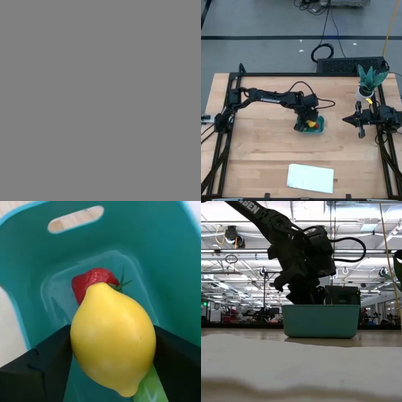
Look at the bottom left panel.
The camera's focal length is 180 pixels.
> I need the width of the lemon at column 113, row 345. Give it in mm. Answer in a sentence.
To fit around the lemon at column 113, row 345, the fingers should spread 43 millimetres.
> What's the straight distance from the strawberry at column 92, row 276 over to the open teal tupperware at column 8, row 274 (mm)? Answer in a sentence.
Measured in 3D, the distance from the strawberry at column 92, row 276 to the open teal tupperware at column 8, row 274 is 53 millimetres.
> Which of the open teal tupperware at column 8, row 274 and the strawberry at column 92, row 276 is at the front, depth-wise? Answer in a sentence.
The nearer to the camera, of the open teal tupperware at column 8, row 274 and the strawberry at column 92, row 276, is the open teal tupperware.
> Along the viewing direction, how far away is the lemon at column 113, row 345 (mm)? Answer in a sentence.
The lemon at column 113, row 345 has a depth from the camera of 79 millimetres.
